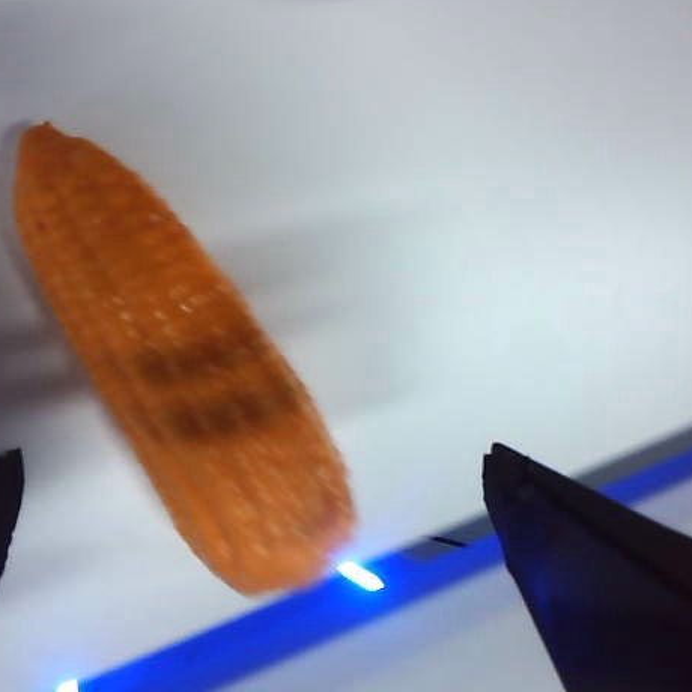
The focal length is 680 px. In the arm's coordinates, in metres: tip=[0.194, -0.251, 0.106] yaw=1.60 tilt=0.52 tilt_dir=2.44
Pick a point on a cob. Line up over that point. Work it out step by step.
Cob: pixel (178, 399)
Spot straight below the gripper: (214, 450)
Error right in the picture ≈ -0.008 m
Error up in the picture ≈ 0.012 m
Picture right, in the arm's axes = (cos(yaw), sin(yaw)) = (cos(1.60), sin(1.60)) = (-0.029, 1.000)
Picture up, in the arm's axes = (-sin(yaw), cos(yaw)) = (-1.000, -0.029)
Move = error right × picture right + error up × picture up = -0.008 × (-0.029, 1.000) + 0.012 × (-1.000, -0.029) = (-0.012, -0.008) m
New position = tip + move = (0.194, -0.251) + (-0.012, -0.008) = (0.182, -0.259) m
Distance to move = √((-0.012)² + (-0.008)²) = 0.014 m
Already lined up (within 0.02 m)? 0.014 < 0.02, so yes
